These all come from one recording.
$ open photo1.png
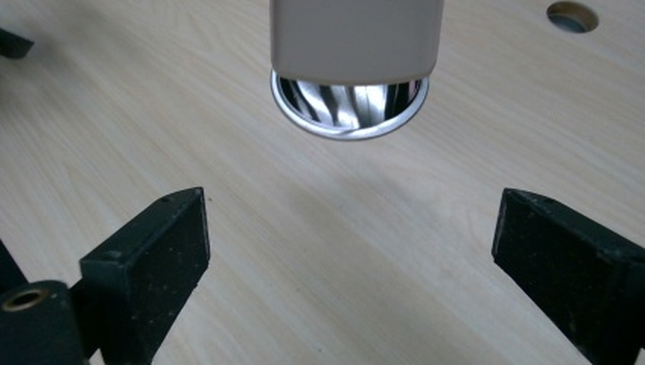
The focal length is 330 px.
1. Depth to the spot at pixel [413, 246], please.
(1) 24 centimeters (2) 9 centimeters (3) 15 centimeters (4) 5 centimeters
1
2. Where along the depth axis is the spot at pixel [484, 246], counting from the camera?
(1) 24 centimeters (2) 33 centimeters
1
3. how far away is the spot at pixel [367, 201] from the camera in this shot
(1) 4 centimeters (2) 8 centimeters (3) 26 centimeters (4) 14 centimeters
3
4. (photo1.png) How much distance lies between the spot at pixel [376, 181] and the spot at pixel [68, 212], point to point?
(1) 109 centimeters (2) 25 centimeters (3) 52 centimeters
2
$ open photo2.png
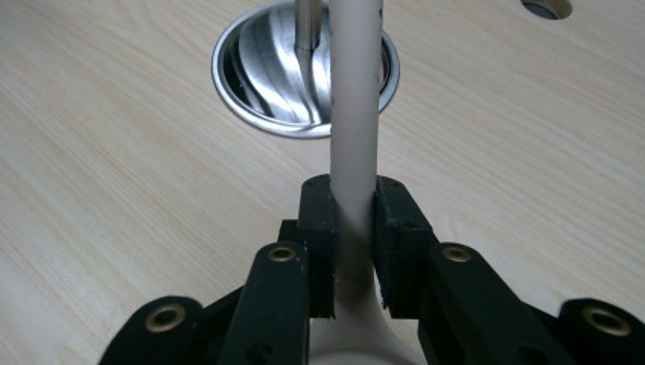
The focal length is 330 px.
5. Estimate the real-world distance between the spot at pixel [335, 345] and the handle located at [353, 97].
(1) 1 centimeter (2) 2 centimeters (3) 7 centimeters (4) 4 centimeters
3
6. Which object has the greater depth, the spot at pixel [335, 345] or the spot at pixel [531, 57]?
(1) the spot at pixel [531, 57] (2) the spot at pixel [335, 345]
1
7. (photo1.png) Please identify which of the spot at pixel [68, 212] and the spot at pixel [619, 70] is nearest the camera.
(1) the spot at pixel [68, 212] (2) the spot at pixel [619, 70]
1
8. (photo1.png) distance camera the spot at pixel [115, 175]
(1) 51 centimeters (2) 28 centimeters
2
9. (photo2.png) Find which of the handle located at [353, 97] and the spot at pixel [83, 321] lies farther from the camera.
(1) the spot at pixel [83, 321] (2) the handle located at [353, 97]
1
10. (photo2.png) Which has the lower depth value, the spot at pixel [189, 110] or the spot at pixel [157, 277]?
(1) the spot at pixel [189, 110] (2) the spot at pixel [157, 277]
2
